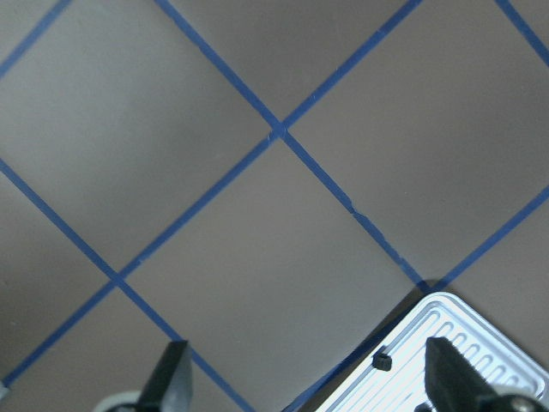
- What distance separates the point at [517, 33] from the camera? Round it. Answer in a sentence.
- The camera is separated from the point at [517, 33] by 0.39 metres.
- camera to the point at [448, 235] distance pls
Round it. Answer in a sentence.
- In this image, the depth of the point at [448, 235] is roughly 0.42 metres.
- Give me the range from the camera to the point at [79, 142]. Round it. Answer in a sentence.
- The point at [79, 142] is at a depth of 0.41 metres.
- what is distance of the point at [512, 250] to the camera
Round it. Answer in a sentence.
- From the viewpoint of this photo, the point at [512, 250] is 0.42 metres away.
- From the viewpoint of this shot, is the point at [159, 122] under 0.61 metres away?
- Yes
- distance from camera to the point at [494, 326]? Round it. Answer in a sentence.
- The estimated depth of the point at [494, 326] from the camera is 0.43 metres.
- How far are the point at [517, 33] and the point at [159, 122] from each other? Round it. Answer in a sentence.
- The point at [159, 122] lies at a distance from the point at [517, 33] of about 0.36 metres.
